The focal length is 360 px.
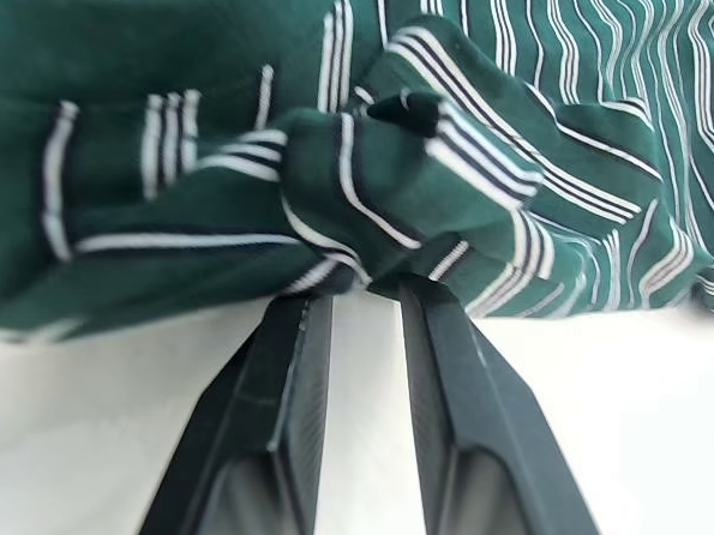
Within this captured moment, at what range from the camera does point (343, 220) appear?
7.2cm

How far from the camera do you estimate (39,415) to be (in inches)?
3.24

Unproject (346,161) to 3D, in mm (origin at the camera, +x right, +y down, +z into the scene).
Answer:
(-2, -19, 66)

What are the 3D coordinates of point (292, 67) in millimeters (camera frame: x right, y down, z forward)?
(-14, -44, 81)

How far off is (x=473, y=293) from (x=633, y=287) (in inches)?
3.52

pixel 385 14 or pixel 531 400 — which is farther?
pixel 385 14

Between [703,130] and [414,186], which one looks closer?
[414,186]

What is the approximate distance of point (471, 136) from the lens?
0.067 metres

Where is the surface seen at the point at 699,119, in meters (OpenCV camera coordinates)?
(0.183, -0.079, 0.197)

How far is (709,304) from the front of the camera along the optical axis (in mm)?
179

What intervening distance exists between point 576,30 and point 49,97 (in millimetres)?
183

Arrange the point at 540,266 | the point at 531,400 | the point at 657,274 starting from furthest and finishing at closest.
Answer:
1. the point at 657,274
2. the point at 540,266
3. the point at 531,400

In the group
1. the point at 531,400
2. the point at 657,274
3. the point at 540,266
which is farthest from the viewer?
the point at 657,274

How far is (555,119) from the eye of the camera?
0.395 feet

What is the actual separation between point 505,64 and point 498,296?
0.083m

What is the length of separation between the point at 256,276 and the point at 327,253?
0.59 inches

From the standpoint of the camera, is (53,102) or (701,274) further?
(701,274)

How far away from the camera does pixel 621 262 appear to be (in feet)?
0.450

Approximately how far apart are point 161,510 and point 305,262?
45 millimetres

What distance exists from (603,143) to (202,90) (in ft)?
0.401

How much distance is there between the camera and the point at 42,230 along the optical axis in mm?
78

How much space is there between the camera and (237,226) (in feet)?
0.233

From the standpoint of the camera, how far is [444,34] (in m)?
0.098
